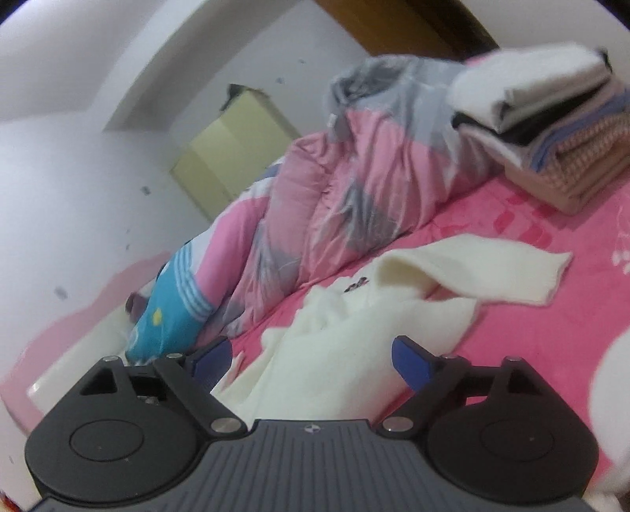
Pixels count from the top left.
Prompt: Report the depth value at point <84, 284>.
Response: 128.6 centimeters

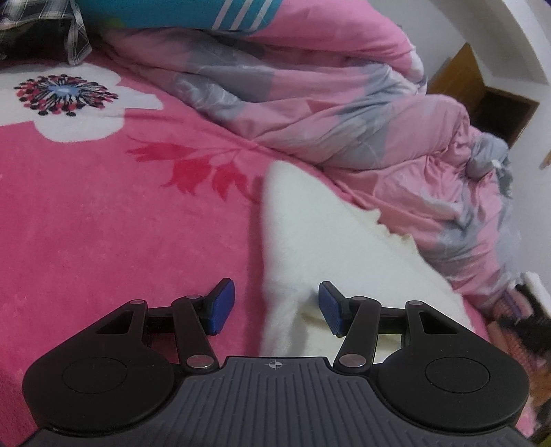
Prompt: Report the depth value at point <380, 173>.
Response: 44.0 centimeters

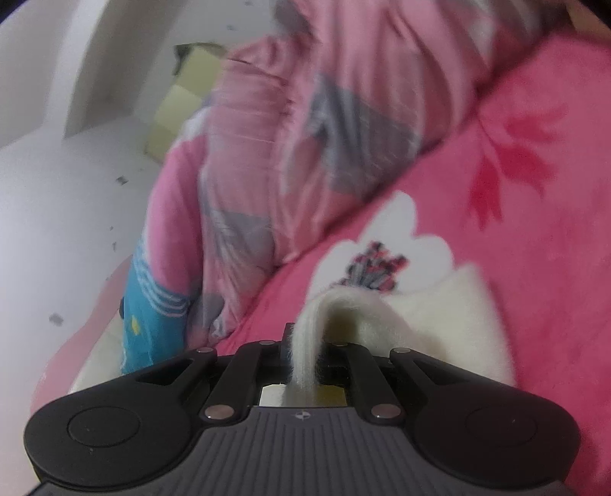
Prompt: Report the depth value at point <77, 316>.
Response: 109.9 centimeters

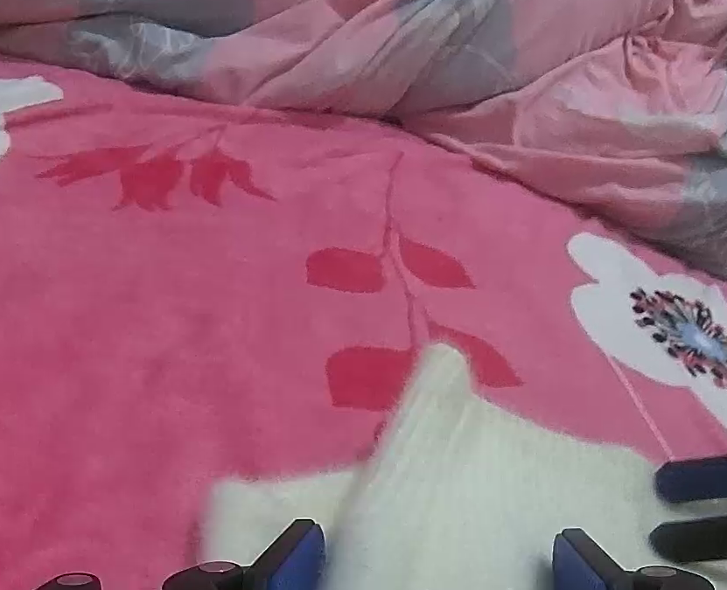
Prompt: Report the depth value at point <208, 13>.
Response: 46.6 centimeters

